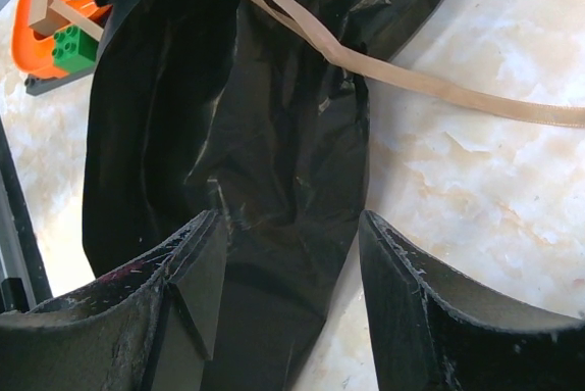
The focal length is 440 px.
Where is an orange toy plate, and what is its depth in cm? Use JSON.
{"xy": [32, 46], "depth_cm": 40.1}
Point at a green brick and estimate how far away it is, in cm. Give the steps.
Position in the image: (73, 53)
Endpoints: (73, 73), (76, 27)
Size in pixels = √((76 − 73)² + (73 − 27)²) = 46 px
True size ≈ 4.0 cm
Distance = focal length × true size / size in pixels = 440 × 4.0 / 46 = 38.3 cm
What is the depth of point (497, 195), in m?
0.227
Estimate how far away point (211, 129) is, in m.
0.196
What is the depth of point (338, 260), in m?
0.232
